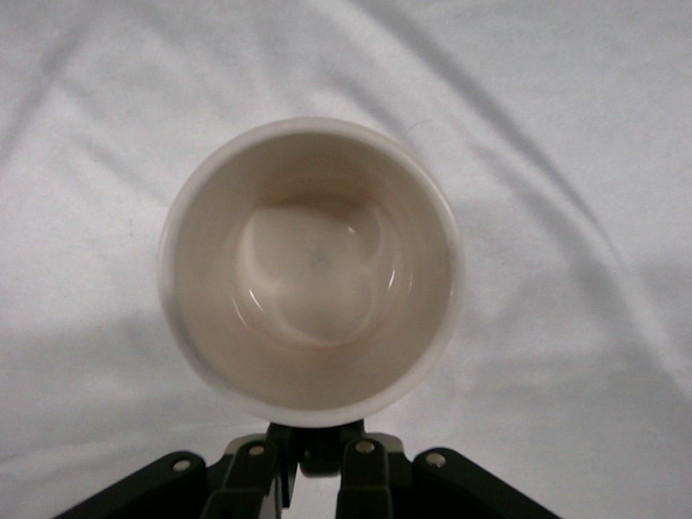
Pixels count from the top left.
Query: distance from camera to pixel (257,477)? Tell me briefly.
Result: Close to 4.1 inches.
Query: Is distance camera to pixel (659,385) smaller than 20 inches? Reply YES or NO.
Result: YES
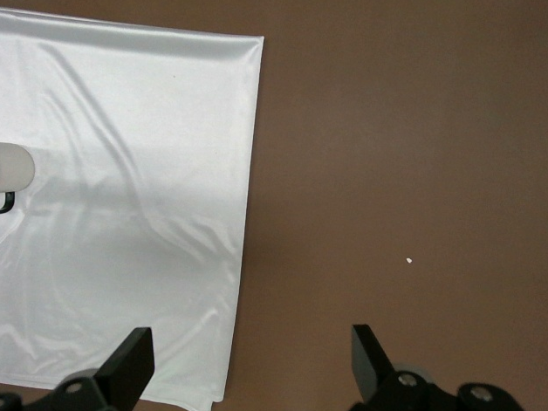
Query: distance from camera to pixel (187,348)? Tell me briefly.
Result: Close to 25.5 inches.
Query: Is distance camera to pixel (369,92) smaller than 10 inches? Reply YES or NO.
Result: NO
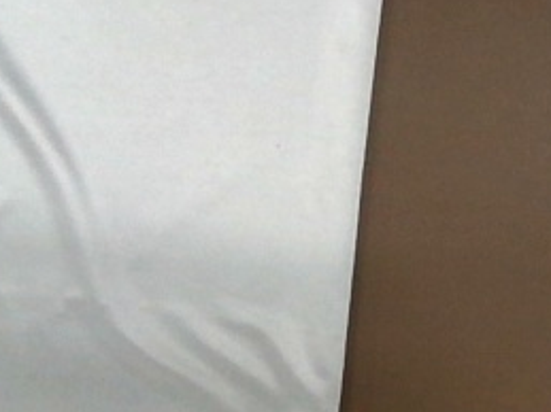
Query: distance from camera to pixel (456,92)? Tell me briefly.
Result: Close to 22.6 inches.
Query: Is distance camera to pixel (101,330) smaller than 36 inches? Reply YES or NO.
Result: YES
